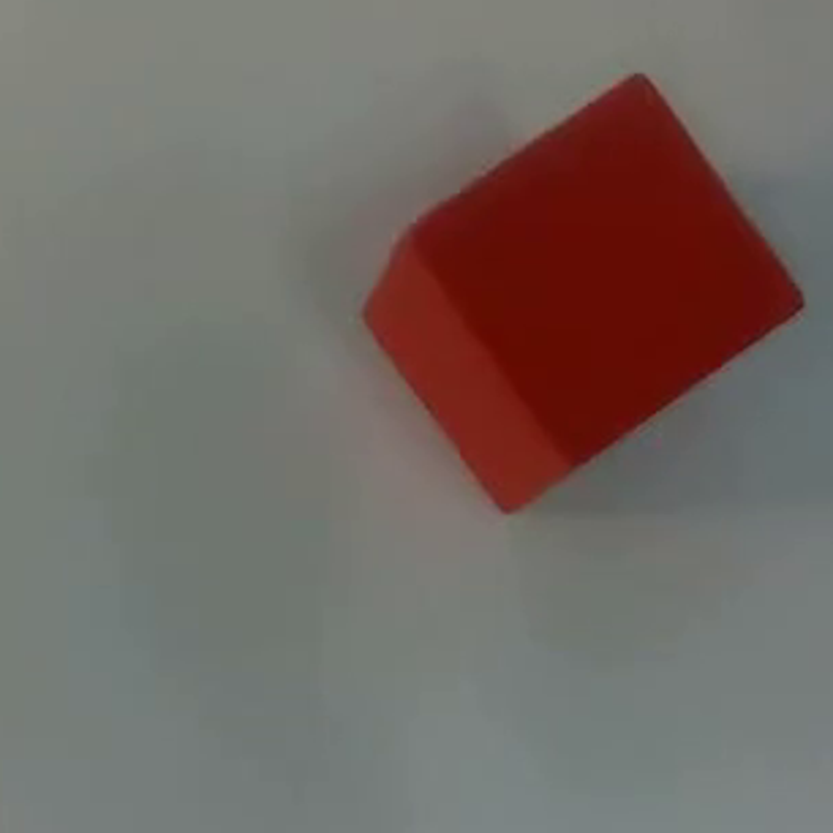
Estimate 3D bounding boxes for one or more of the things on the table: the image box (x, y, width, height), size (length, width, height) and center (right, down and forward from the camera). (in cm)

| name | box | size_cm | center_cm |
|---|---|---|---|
| red cube | [365, 76, 438, 436] | [5.3, 4.8, 4.7] | [2.5, -1.7, 30.5] |

